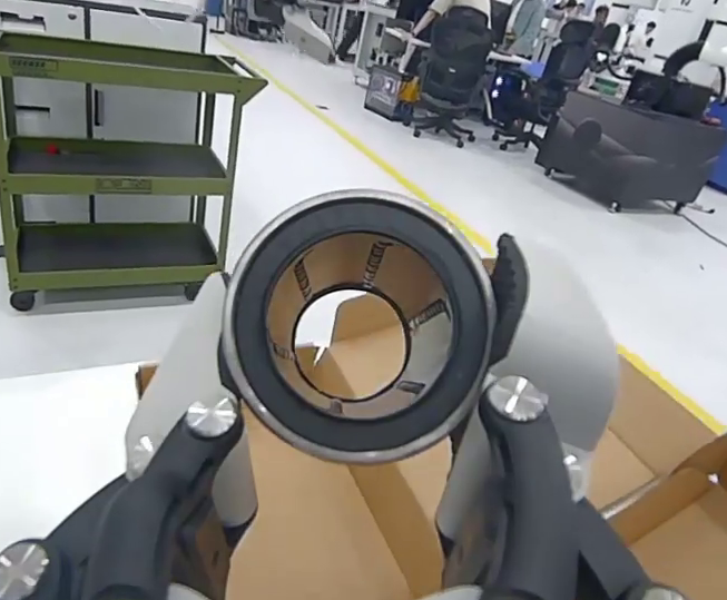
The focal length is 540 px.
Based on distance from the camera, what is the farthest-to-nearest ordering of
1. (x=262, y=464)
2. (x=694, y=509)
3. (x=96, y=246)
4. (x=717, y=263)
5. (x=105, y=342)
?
(x=717, y=263) → (x=96, y=246) → (x=105, y=342) → (x=262, y=464) → (x=694, y=509)

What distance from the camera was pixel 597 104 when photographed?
118.95 inches

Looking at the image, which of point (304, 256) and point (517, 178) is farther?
point (517, 178)

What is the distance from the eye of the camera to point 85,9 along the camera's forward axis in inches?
56.30

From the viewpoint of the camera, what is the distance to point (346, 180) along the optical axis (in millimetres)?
2764

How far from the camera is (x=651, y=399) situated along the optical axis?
0.51 meters

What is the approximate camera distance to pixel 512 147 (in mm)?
3879

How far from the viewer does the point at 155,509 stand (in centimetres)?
7.3

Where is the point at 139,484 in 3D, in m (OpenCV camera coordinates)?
(-0.033, 0.027, 0.076)

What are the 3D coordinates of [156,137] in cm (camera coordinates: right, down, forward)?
(-69.7, -53.8, 170.6)

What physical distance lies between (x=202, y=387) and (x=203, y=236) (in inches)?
71.99

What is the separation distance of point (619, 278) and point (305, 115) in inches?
92.16

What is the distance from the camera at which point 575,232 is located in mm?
2752

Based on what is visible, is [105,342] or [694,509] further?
[105,342]

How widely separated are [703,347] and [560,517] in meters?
2.35

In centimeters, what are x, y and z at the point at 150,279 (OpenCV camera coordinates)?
(-67.3, -6.1, 162.3)

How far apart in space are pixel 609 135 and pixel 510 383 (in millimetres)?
3362

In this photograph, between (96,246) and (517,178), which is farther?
(517,178)

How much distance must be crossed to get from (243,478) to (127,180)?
1.54 meters

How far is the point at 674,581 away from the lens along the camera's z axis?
365 millimetres

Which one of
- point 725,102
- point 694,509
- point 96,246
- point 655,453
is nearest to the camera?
point 694,509

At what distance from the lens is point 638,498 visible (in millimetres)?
369

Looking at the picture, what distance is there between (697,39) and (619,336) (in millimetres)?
2002
